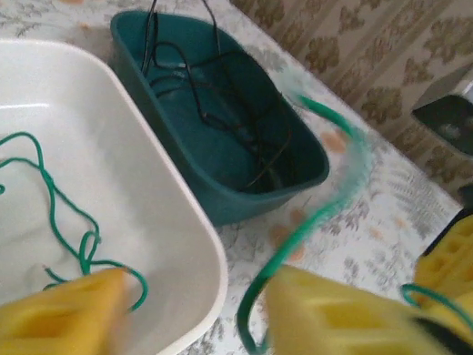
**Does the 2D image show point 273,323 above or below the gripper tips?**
Below.

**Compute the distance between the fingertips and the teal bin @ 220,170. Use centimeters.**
Around 26.9 centimetres.

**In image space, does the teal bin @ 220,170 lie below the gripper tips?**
No.

